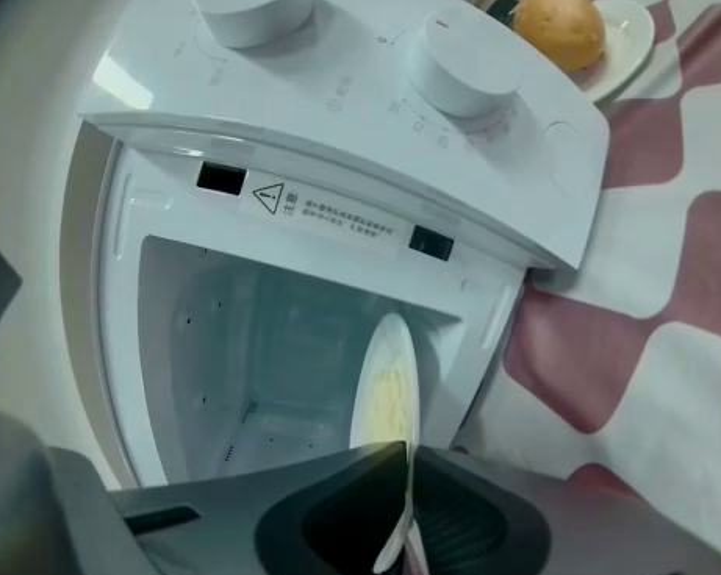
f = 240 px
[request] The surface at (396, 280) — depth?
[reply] The surface at (396, 280) sits about 11.4 centimetres away.
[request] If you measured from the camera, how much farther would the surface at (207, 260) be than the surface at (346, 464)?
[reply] Roughly 10.7 centimetres farther from the camera.
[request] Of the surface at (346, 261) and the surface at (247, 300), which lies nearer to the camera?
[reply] That's the surface at (346, 261).
